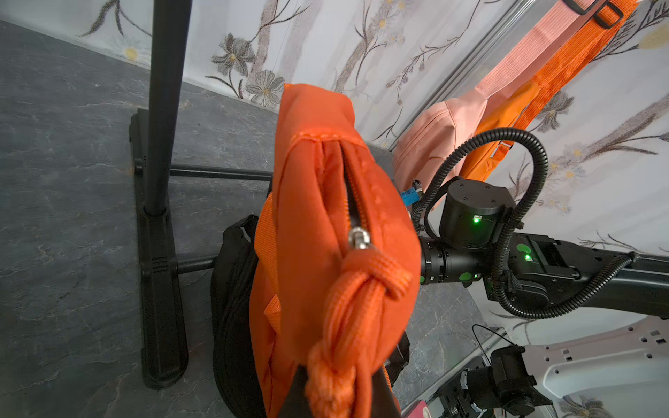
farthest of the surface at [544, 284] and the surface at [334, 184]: surface at [544, 284]
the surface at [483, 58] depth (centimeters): 77
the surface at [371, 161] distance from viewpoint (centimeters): 10
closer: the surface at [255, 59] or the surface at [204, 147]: surface at [204, 147]
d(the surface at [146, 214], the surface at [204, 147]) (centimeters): 19
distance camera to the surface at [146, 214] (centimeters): 30
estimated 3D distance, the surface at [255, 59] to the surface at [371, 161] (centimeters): 61
